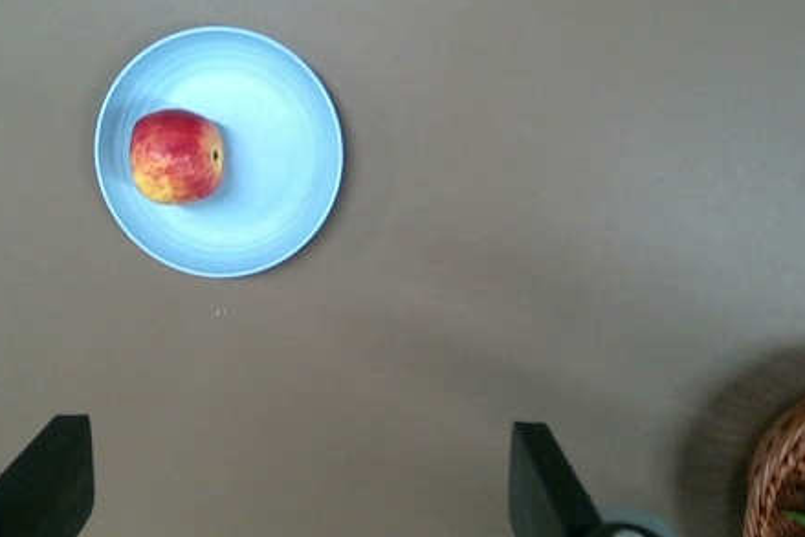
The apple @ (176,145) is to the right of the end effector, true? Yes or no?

no

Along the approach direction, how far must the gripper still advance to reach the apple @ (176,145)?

about 14.2 in

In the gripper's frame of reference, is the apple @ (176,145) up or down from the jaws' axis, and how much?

up by 2.6 in

